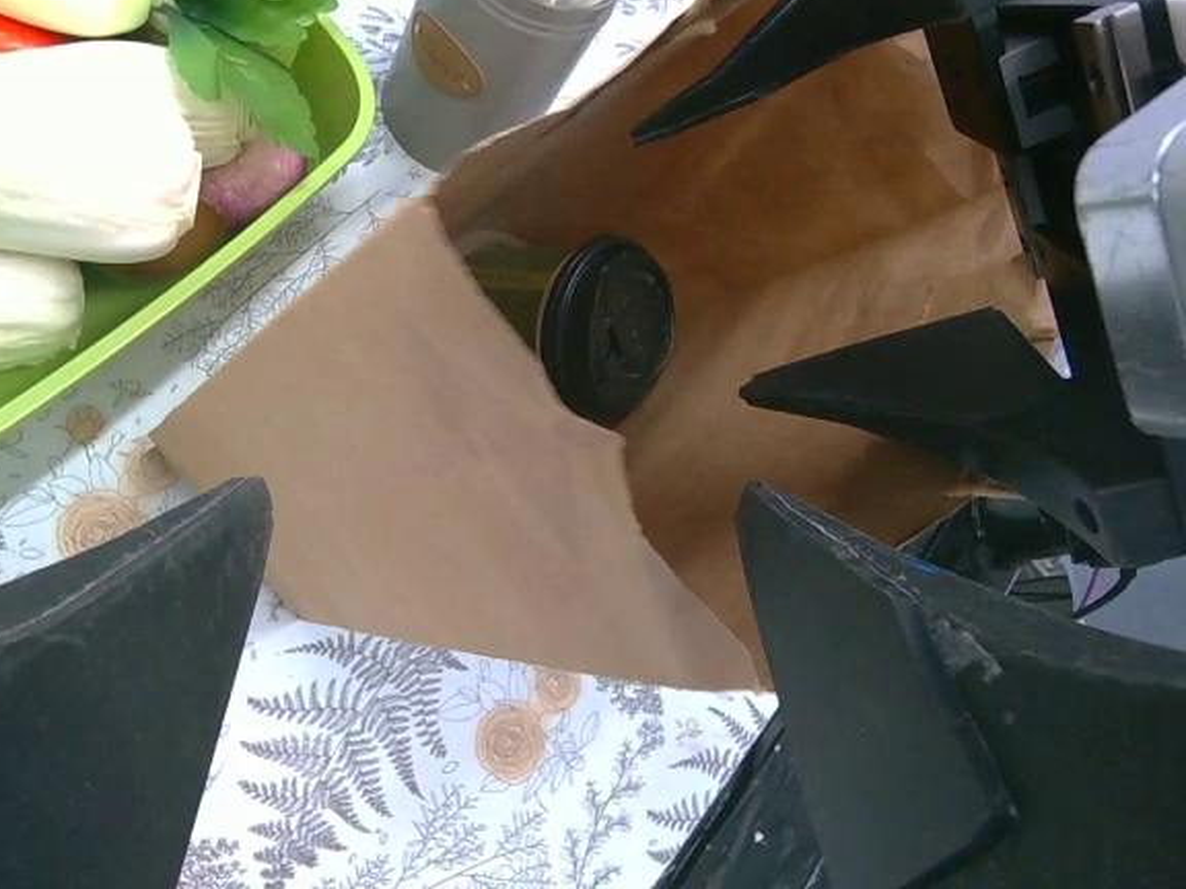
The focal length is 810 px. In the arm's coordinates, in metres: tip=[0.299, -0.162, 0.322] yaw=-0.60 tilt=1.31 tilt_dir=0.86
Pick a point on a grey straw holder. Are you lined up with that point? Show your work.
Grey straw holder: at (489, 54)
Spot straight below the gripper: (280, 656)
Error right in the image ≈ 0.059 m
Error up in the image ≈ 0.311 m
Image right, in the arm's axes = (cos(yaw), sin(yaw)) = (cos(-0.60), sin(-0.60)) = (0.825, -0.565)
Image up, in the arm's axes = (-sin(yaw), cos(yaw)) = (0.565, 0.825)
Move = error right * image right + error up * image up = 0.059 * (0.825, -0.565) + 0.311 * (0.565, 0.825) = (0.224, 0.223) m
Target = tip + move = (0.299, -0.162) + (0.224, 0.223) = (0.523, 0.061) m
Length of the move = sqrt(0.224^2 + 0.223^2) = 0.316 m
Lined up (within 0.02 m)? 0.316 >= 0.02, so no
